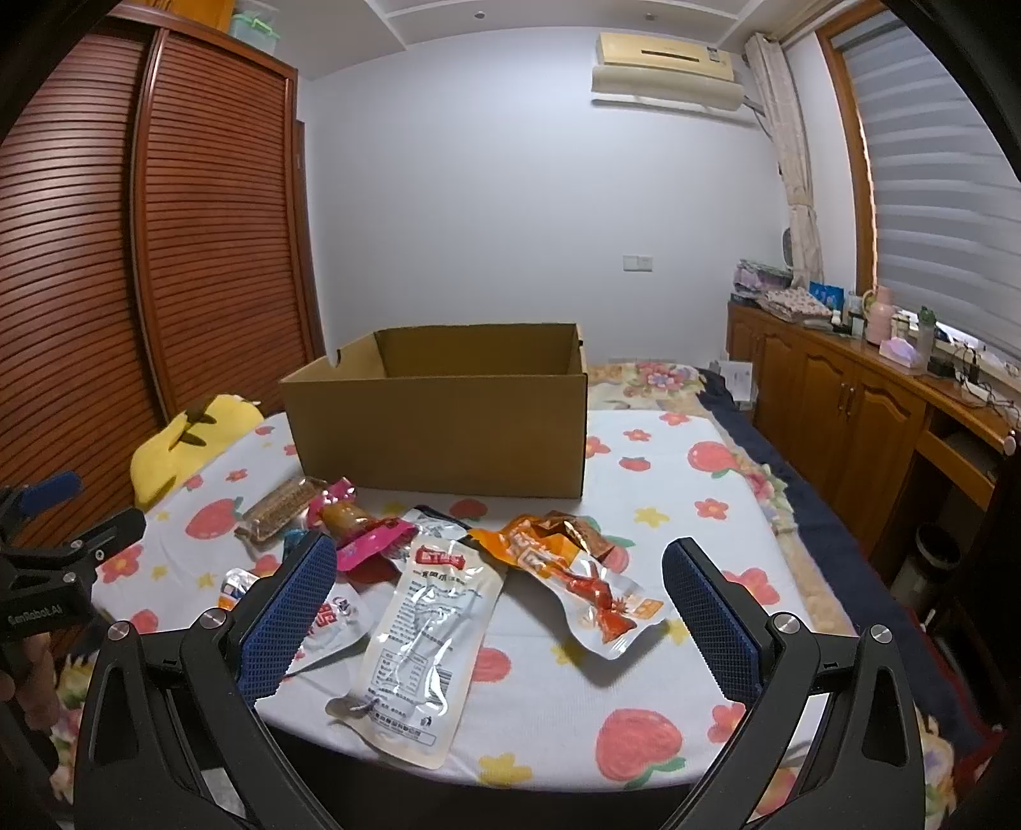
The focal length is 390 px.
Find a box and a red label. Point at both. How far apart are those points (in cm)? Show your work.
Box: pixel (473, 410), depth ≈ 33.6 cm
Red label: pixel (427, 554), depth ≈ 28.1 cm
Difference across the image ≈ 11.4 cm
Depth difference = 33.6 - 28.1 = 5.5 cm
Straight-line distance = √(difference across the image² + depth difference²) = √(11.4² + 5.5²) = 12.7 cm
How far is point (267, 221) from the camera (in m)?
1.025
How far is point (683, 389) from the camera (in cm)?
133.1
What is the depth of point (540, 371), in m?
0.551
